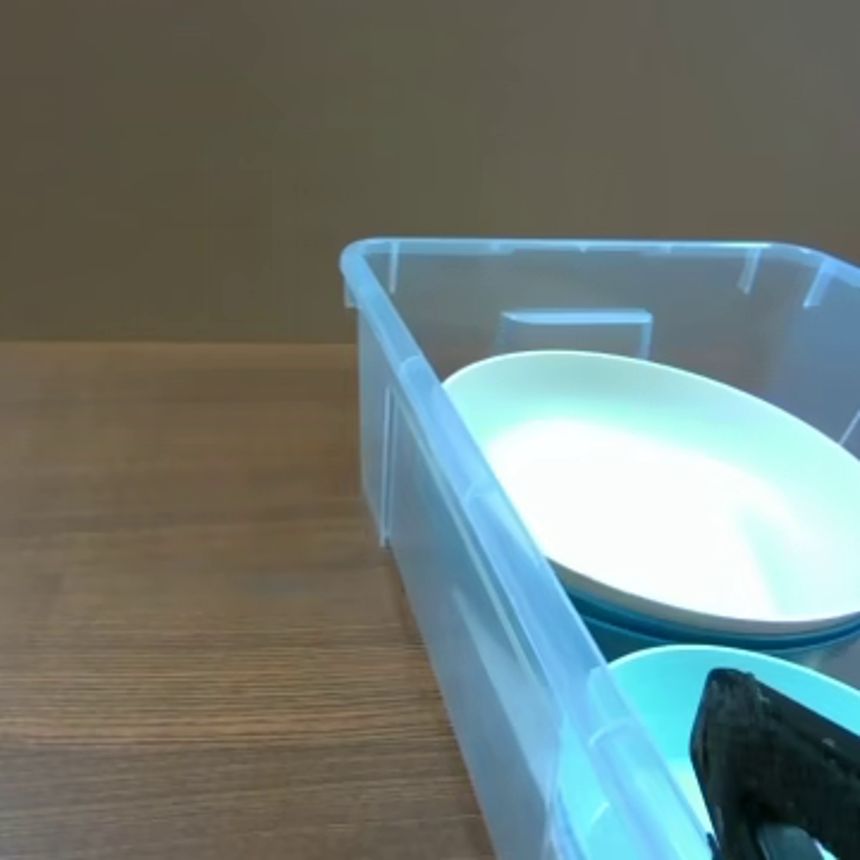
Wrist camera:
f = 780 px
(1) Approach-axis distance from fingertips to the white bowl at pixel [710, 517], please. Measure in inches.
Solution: approx. 10.3 in
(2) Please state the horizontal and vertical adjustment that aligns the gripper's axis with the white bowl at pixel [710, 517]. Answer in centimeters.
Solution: 19.4 cm to the right / 13.8 cm down
